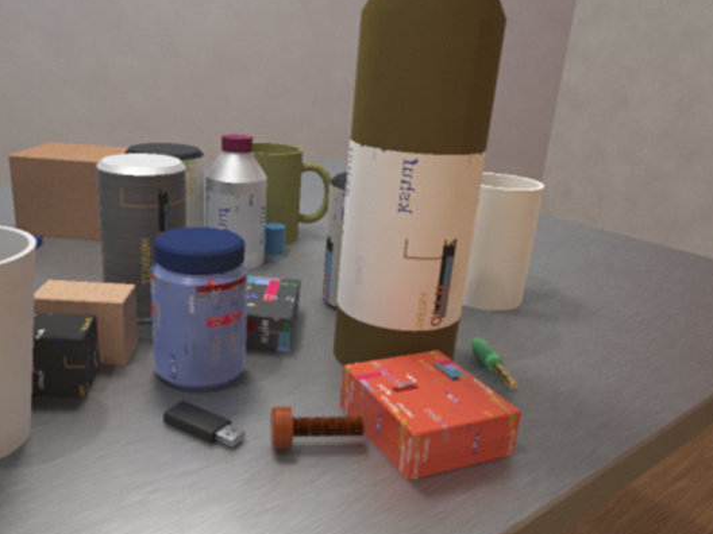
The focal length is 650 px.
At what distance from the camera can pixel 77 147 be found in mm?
721

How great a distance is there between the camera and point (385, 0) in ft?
1.25

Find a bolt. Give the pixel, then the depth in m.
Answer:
(309, 426), 0.357 m

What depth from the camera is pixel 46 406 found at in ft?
1.23

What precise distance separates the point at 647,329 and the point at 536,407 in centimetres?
20.0

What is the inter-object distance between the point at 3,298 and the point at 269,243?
0.39 meters

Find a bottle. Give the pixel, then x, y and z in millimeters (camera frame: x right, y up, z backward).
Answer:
(238, 196), at (-111, 67, -607)

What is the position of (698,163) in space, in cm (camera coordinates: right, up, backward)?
(82.8, 24.9, -166.9)

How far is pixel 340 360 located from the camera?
462 millimetres

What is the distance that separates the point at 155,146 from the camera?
24.39 inches

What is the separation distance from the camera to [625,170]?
180.0 cm

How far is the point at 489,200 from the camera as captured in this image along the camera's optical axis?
55.9 centimetres

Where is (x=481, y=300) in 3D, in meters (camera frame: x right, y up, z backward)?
(0.110, -0.030, -0.586)

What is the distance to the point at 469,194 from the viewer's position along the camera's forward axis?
416 mm
